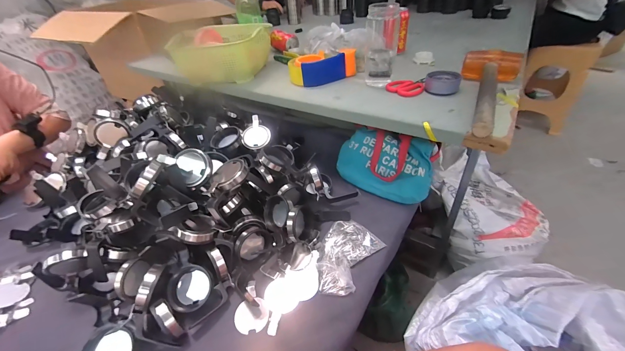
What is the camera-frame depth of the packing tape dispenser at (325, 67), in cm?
67.3
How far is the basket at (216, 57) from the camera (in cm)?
76.6
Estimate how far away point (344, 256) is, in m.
0.487
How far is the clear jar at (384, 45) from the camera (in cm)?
56.9
